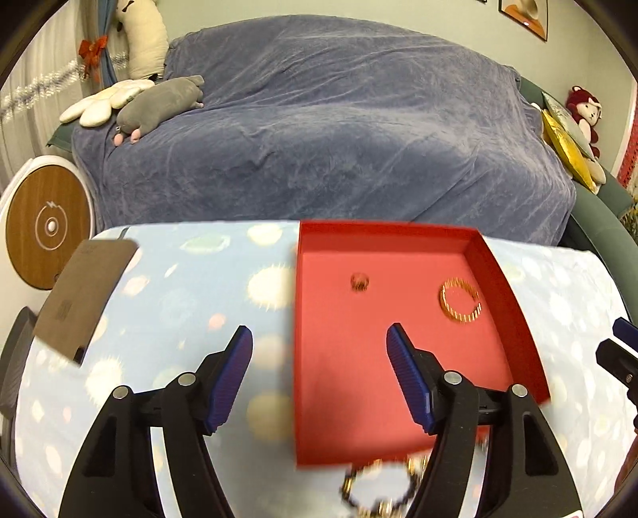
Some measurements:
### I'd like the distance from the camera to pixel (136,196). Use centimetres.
Around 70.5 cm.

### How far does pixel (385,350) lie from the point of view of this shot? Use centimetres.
Looks like 22.9 cm.

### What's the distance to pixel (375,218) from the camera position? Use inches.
Close to 30.2 in.

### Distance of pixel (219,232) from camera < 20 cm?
Nope

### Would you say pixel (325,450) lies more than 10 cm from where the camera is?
Yep

